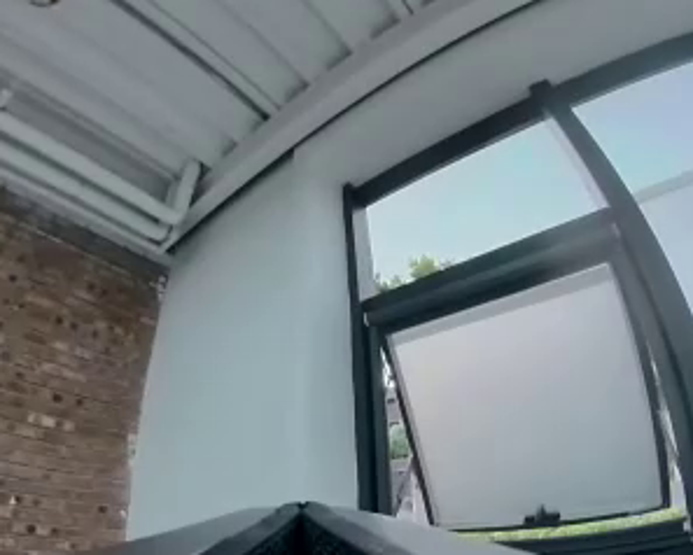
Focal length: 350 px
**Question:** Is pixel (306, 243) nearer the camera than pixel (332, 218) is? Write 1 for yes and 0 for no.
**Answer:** 1

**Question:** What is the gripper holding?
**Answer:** Nothing that can be seen.

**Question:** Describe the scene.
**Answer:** The view looks up into the corner of a room with a brick wall on the left, a pale wall in the middle and a white ceiling with exposed pipes. On the right is a dark-framed window with one tilted pane, and blue sky and greenery show outside. A dark, angular shape juts up at the bottom edge.

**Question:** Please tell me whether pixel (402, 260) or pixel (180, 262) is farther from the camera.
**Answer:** pixel (180, 262)

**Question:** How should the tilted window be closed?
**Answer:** Gently, by its bottom handle.

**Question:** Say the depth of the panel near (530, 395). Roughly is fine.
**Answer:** 104 cm

